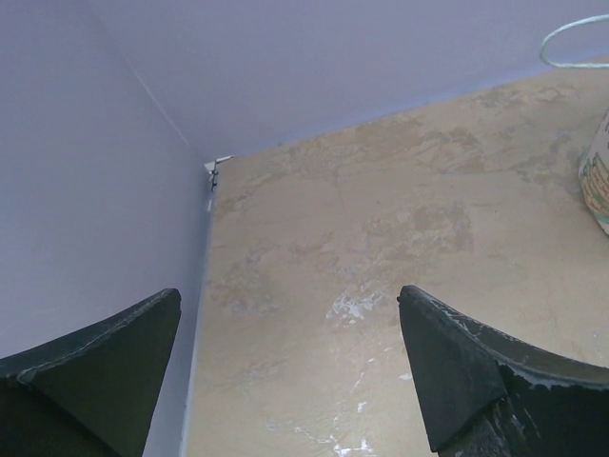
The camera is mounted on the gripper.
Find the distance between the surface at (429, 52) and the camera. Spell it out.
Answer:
Fifty-nine centimetres
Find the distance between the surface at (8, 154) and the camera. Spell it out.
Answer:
Thirty-five centimetres
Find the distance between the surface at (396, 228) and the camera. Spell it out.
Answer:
Fifty-two centimetres
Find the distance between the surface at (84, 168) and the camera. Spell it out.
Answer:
Forty-four centimetres
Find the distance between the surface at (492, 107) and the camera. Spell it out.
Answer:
Fifty-nine centimetres
